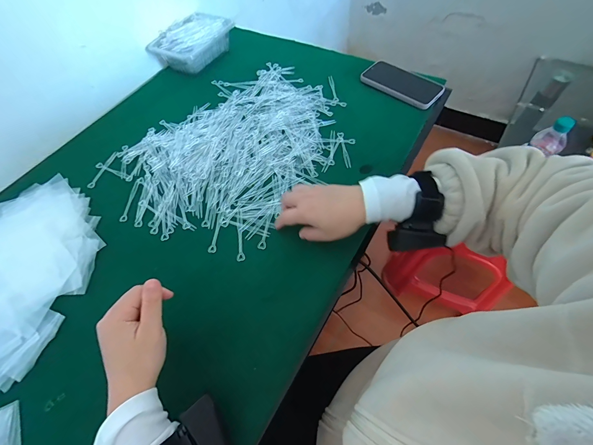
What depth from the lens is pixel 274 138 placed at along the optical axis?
53.9 cm

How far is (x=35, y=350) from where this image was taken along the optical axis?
14.54 inches

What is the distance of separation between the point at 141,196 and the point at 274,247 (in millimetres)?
252

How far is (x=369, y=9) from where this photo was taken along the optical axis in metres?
1.304

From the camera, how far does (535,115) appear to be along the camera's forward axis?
3.305ft

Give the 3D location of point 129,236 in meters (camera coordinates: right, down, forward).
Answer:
(-0.261, 0.021, 0.455)

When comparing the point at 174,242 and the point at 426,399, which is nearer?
the point at 426,399

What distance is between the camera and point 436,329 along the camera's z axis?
27.2cm

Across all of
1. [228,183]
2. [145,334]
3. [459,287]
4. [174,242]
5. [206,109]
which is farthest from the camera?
[459,287]

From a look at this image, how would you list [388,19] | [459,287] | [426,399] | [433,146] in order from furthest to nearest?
1. [433,146]
2. [388,19]
3. [459,287]
4. [426,399]

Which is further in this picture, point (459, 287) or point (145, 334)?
point (459, 287)

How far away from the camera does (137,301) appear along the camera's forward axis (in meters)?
0.314

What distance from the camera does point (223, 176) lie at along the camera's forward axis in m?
0.503

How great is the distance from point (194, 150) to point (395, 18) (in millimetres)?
1261

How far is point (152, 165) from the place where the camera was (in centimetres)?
52.3

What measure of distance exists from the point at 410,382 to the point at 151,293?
268mm

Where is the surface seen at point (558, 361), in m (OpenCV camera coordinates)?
(0.179, 0.095, 0.199)

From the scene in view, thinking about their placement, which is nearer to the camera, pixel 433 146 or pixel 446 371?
pixel 446 371

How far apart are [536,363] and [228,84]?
0.672m

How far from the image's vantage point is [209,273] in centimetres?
41.6

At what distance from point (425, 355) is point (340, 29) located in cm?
152.4

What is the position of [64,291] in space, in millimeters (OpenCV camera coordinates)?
(-321, 95, 404)

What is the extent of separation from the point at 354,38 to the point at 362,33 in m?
0.045
